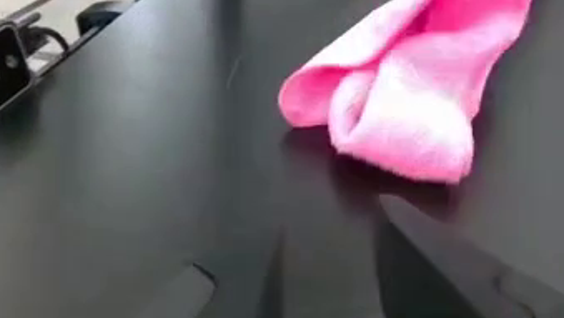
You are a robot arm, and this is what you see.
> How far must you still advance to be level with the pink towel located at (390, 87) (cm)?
17.8 cm from the fingertips.
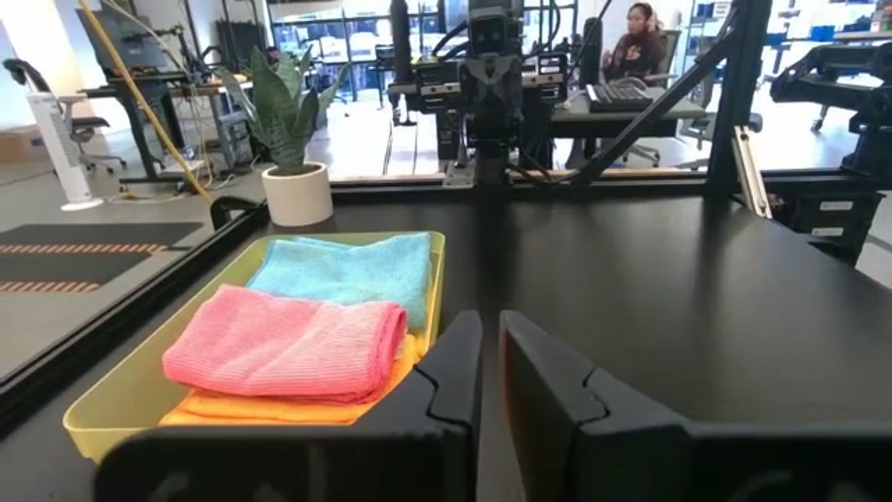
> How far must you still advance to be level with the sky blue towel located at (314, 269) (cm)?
27.5 cm from the fingertips.
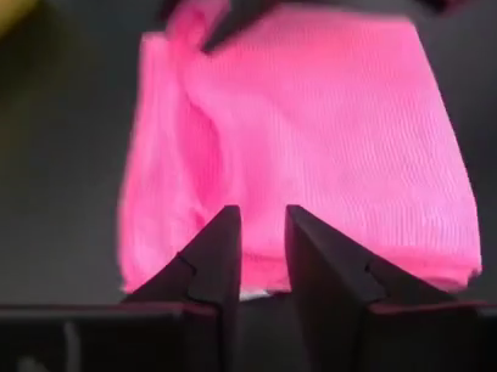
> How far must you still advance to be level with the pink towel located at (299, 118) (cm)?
8.6 cm from the fingertips.
